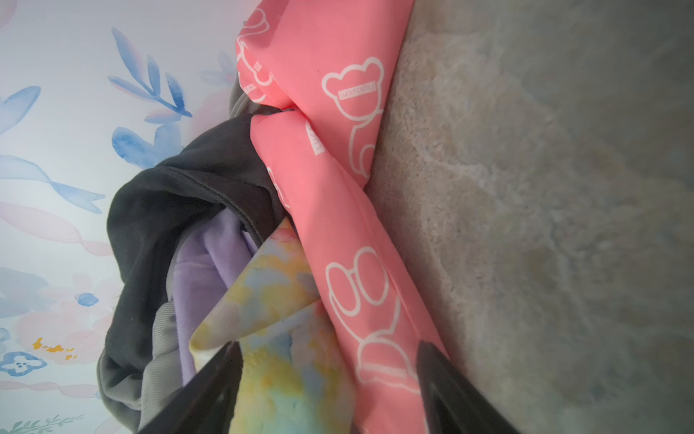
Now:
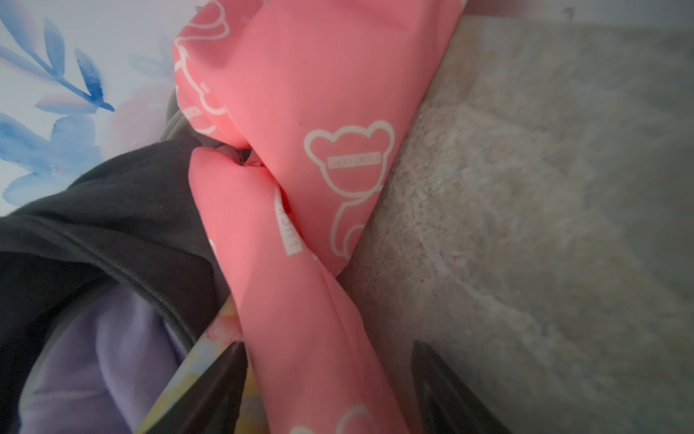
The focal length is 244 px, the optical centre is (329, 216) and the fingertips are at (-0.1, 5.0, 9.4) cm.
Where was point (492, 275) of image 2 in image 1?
[457, 147]
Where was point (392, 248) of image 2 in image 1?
[396, 160]
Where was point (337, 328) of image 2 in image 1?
[352, 200]
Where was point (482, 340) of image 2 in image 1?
[456, 199]
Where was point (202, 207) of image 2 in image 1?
[261, 148]
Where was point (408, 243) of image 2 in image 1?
[406, 151]
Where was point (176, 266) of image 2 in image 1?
[247, 192]
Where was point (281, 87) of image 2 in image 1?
[304, 50]
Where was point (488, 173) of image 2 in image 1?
[448, 75]
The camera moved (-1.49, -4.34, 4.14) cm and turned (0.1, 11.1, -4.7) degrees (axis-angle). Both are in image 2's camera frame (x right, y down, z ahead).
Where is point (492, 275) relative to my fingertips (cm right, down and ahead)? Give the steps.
Match in image 1: (457, 147)
Lens distortion: small, but non-square pixels can throw off triangulation
Depth ≈ 8.0 cm
Right of the camera = (x - centre x) × depth / focal length = (492 - 329) × 8.0 / 244 = 5.3 cm
Down from the camera = (y - centre y) × depth / focal length = (275 - 216) × 8.0 / 244 = 1.9 cm
Offset = (right, down, depth) - fingertips = (5.3, 1.9, 8.0) - (-0.1, 5.0, 9.4) = (5.4, -3.1, -1.4) cm
Between the fingers? no
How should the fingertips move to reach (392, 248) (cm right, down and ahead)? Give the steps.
Match in image 1: (396, 160)
Lens distortion: small, but non-square pixels can throw off triangulation
Depth ≈ 11.3 cm
Right of the camera = (x - centre x) × depth / focal length = (392 - 329) × 11.3 / 244 = 2.9 cm
Down from the camera = (y - centre y) × depth / focal length = (248 - 216) × 11.3 / 244 = 1.5 cm
Offset = (right, down, depth) - fingertips = (2.9, 1.5, 11.3) - (-0.1, 5.0, 9.4) = (3.0, -3.5, 1.9) cm
Between the fingers? no
